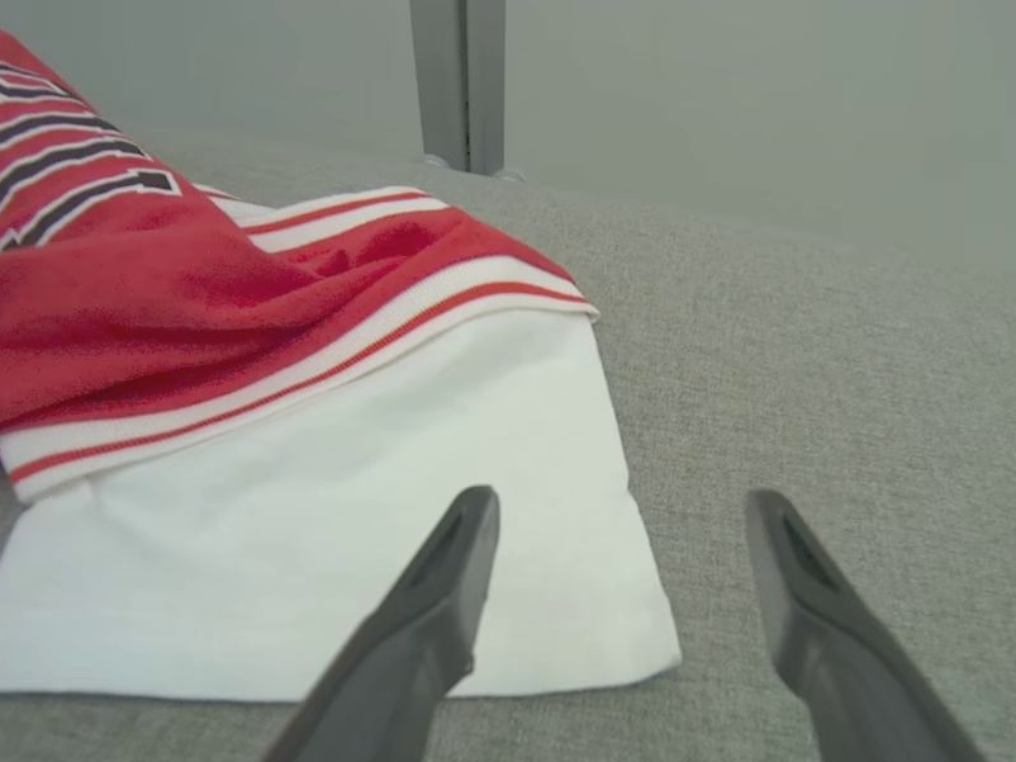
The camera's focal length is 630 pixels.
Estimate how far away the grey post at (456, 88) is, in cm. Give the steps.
Real size ≈ 7.7 cm
Edge pixels: (417, 88), (504, 88)
Size in the image = 504 - 417 = 87 px
Depth = focal length · real size / size in the image = 630 · 7.7 / 87 = 55.8 cm
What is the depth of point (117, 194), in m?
0.180
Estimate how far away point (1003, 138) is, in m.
0.500
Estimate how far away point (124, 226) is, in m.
0.177
